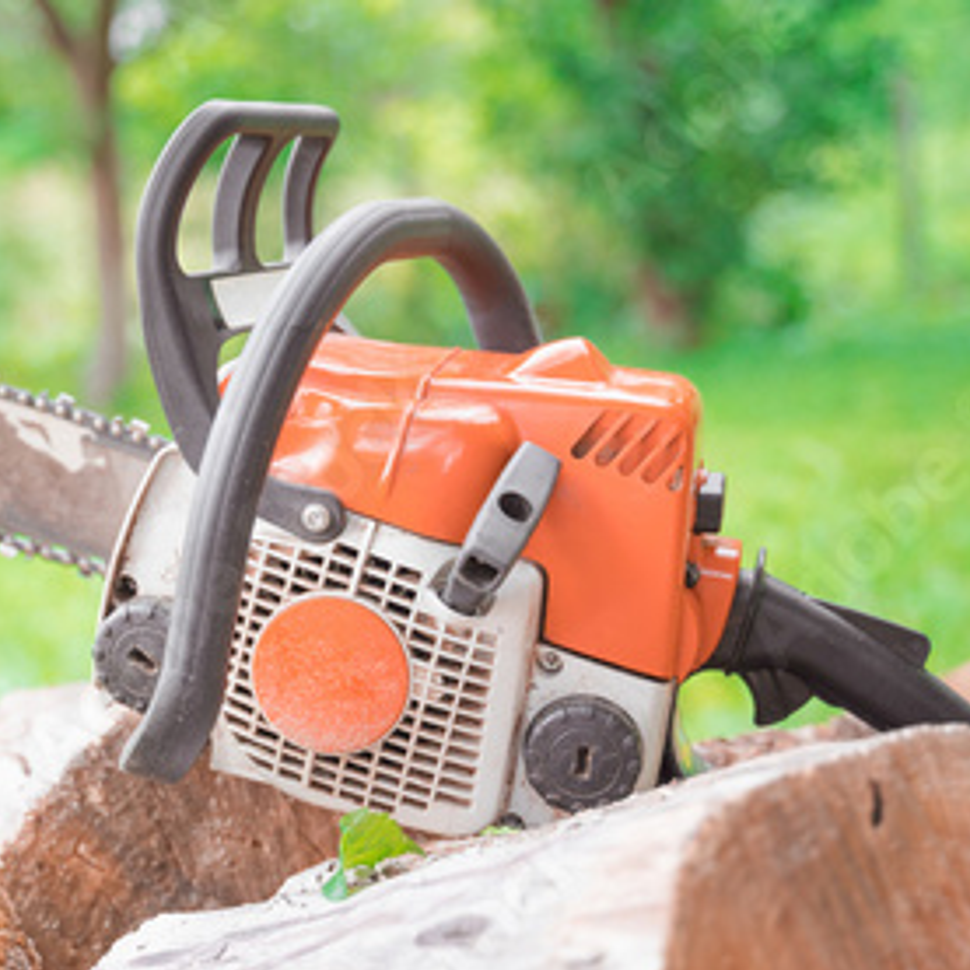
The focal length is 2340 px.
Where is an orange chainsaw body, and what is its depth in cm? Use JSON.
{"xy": [600, 492], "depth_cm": 98.8}
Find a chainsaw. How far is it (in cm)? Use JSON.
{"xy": [306, 502], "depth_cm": 98.4}
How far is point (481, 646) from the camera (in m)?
0.983
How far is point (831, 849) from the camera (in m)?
0.769
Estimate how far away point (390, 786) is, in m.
1.003
